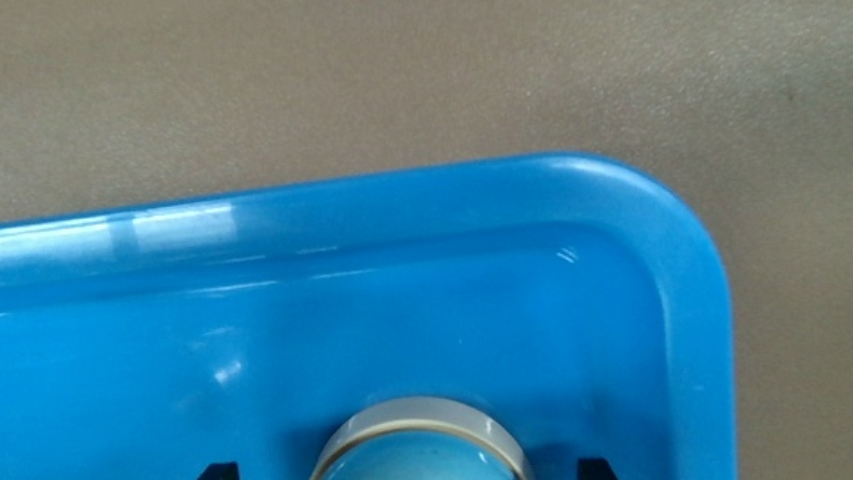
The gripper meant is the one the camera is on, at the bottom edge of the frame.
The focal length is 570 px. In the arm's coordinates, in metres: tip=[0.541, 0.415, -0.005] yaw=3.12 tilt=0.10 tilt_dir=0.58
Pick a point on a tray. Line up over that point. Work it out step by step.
Tray: at (152, 341)
Spot straight below the gripper: (408, 470)
Error right in the picture ≈ -0.070 m
Error up in the picture ≈ 0.039 m
Picture right, in the arm's axes = (cos(yaw), sin(yaw)) = (cos(3.12), sin(3.12)) = (-1.000, 0.022)
Picture up, in the arm's axes = (-sin(yaw), cos(yaw)) = (-0.022, -1.000)
Move = error right × picture right + error up × picture up = -0.070 × (-1.000, 0.022) + 0.039 × (-0.022, -1.000) = (0.069, -0.041) m
Goal = tip + move = (0.541, 0.415) + (0.069, -0.041) = (0.610, 0.374) m
Distance to move = √(0.069² + (-0.041)²) = 0.080 m
Lined up before the move (within 0.02 m)? 0.080 ≥ 0.02, so no
